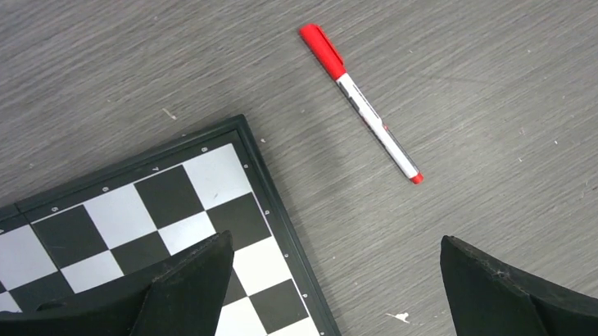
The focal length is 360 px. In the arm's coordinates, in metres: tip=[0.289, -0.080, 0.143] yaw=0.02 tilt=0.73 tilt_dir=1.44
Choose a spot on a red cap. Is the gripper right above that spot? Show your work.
Red cap: pixel (314, 36)
Where the gripper would land: (315, 196)
Gap right in the image ≈ -0.002 m
Gap up in the image ≈ 0.115 m
Image right, in the arm's axes = (cos(yaw), sin(yaw)) = (cos(0.02), sin(0.02)) = (1.000, 0.020)
Image up, in the arm's axes = (-sin(yaw), cos(yaw)) = (-0.020, 1.000)
Move = gap right · image right + gap up · image up = -0.002 · (1.000, 0.020) + 0.115 · (-0.020, 1.000) = (-0.004, 0.115) m
Target = tip + move = (0.289, -0.080) + (-0.004, 0.115) = (0.285, 0.035) m
Length of the move = √((-0.004)² + 0.115²) = 0.115 m
Lined up (within 0.02 m)? 0.115 ≥ 0.02, so no
